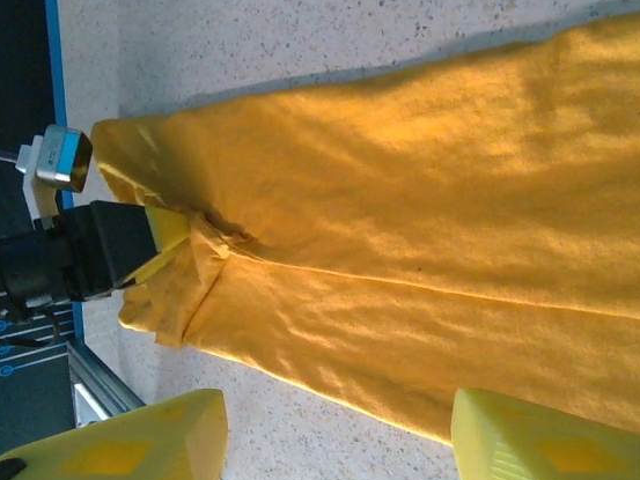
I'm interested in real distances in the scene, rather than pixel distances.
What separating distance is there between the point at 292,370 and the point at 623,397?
20.2 centimetres

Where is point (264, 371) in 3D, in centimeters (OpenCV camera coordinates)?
(-4.3, 10.4, 35.6)

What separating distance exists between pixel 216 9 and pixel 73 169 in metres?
0.158

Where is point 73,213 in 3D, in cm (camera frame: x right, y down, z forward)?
(-17.0, -1.8, 31.6)

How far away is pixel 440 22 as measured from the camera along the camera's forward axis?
21.2cm

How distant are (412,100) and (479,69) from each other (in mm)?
35

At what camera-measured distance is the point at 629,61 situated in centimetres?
16.0

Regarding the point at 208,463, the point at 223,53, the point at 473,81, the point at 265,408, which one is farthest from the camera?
the point at 265,408

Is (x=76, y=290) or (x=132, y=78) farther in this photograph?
(x=132, y=78)

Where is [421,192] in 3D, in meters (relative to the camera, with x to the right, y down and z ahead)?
(0.052, -0.024, 0.228)

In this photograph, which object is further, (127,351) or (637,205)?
(127,351)

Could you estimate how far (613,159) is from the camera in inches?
6.60

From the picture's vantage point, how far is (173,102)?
39.4 cm

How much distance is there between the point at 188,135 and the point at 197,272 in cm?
11.1

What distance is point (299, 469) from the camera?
34.2cm

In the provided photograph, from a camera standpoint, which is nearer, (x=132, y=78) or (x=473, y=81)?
(x=473, y=81)

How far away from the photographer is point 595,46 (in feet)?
0.546

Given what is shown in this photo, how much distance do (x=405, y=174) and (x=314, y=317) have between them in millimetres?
117

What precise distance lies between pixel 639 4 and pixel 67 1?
585 mm

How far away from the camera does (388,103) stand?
9.05 inches

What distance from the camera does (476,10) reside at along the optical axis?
199 mm

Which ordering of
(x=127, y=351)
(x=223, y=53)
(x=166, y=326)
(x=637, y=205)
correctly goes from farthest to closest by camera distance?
1. (x=127, y=351)
2. (x=166, y=326)
3. (x=223, y=53)
4. (x=637, y=205)

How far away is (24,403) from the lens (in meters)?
0.711
